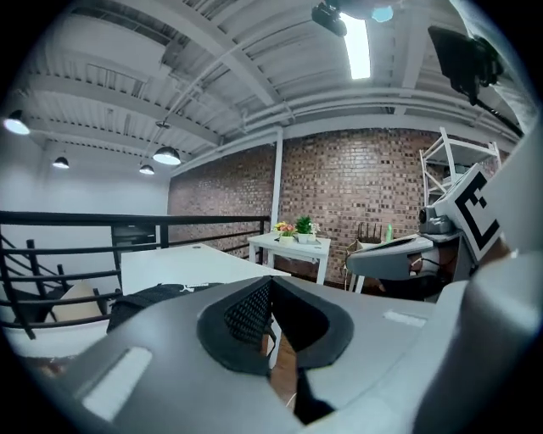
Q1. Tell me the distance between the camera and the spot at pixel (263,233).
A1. 6.8 ft

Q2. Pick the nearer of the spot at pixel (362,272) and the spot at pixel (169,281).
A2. The spot at pixel (362,272)

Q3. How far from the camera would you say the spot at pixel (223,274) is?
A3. 1.8 ft

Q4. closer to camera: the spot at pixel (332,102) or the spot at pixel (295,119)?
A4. The spot at pixel (332,102)

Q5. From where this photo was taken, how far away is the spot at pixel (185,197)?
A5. 13.2 ft

